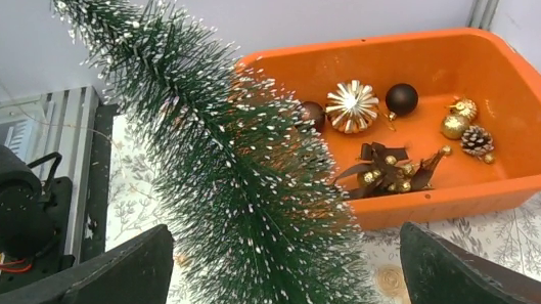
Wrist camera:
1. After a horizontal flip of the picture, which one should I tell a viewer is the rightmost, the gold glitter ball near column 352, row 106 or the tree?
The tree.
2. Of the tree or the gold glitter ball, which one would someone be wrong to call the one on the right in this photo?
The tree.
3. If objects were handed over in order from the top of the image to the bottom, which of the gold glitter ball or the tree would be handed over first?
The gold glitter ball.
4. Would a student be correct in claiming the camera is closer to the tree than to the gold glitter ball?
Yes.
